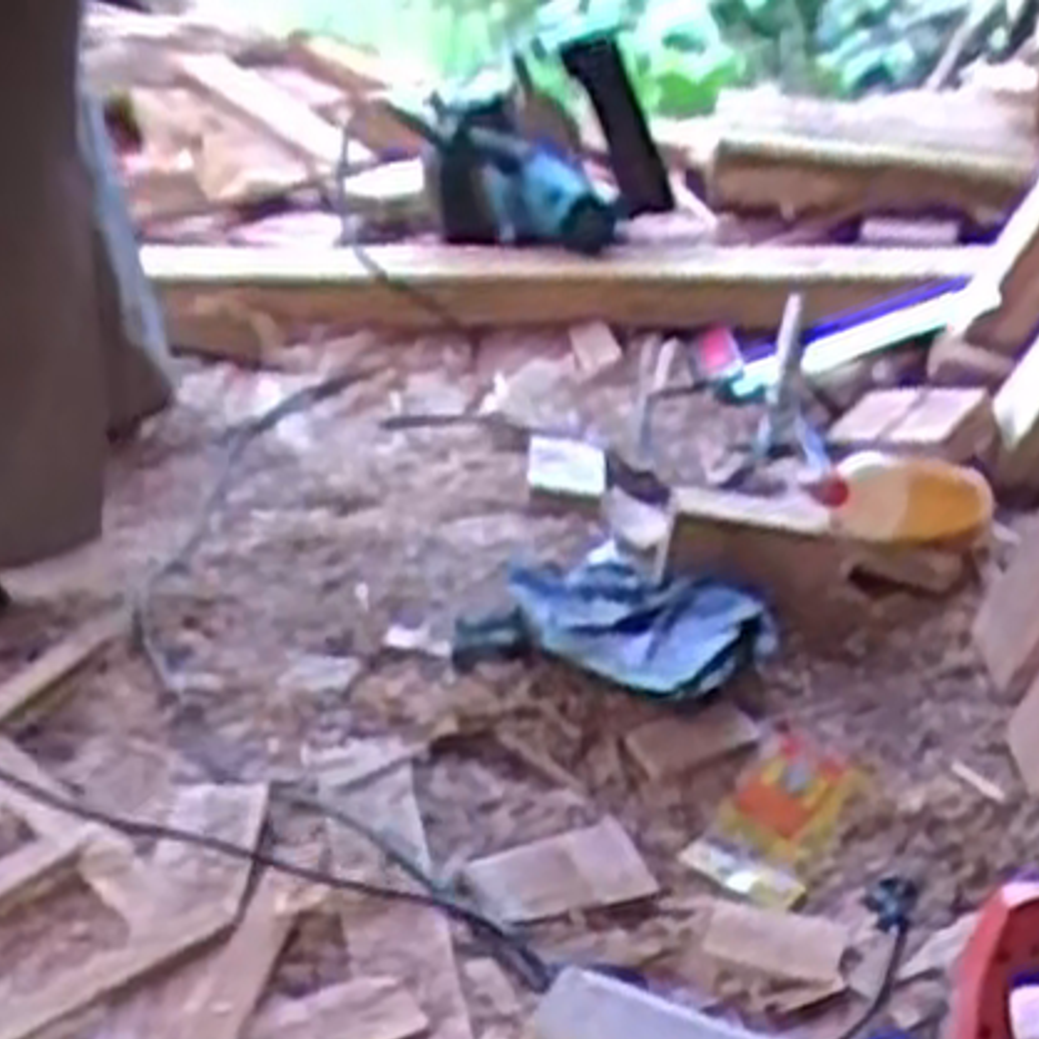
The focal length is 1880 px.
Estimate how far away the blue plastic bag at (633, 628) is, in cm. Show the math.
Endpoints: (460, 619), (739, 670)
Actual size ≈ 22.1 cm
Size in the image = √((739 − 460)² + (670 − 619)²) = 284 px
Depth = focal length × actual size / size in the image = 1880 × 22.1 / 284 = 146.3 cm
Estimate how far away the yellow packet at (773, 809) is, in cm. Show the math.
Endpoints: (822, 745), (730, 894)
Actual size ≈ 12.1 cm
Size in the image = √((822 − 730)² + (894 − 745)²) = 175 px
Depth = focal length × actual size / size in the image = 1880 × 12.1 / 175 = 130.0 cm
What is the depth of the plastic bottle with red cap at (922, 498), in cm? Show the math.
Endpoints: (831, 504), (995, 508)
Actual size ≈ 14.1 cm
Size in the image = √((995 − 831)² + (508 − 504)²) = 164 px
Depth = focal length × actual size / size in the image = 1880 × 14.1 / 164 = 161.6 cm
